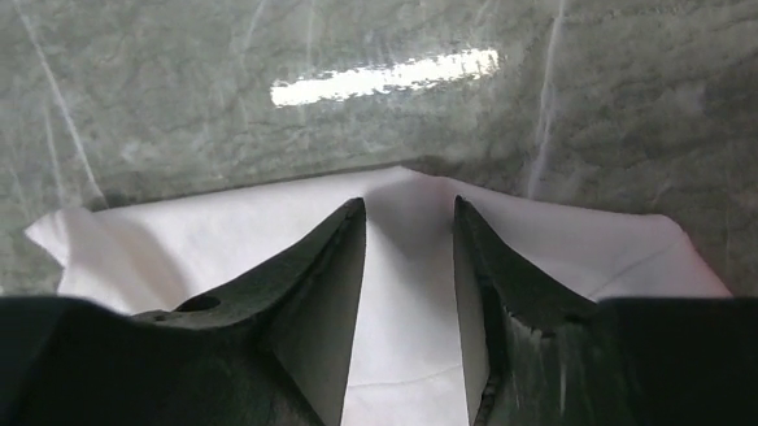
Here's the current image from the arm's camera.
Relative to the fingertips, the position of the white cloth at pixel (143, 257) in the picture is lower.
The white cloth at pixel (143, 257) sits 0.193 meters from the camera.
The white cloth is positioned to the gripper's left.
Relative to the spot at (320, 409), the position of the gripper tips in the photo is higher.
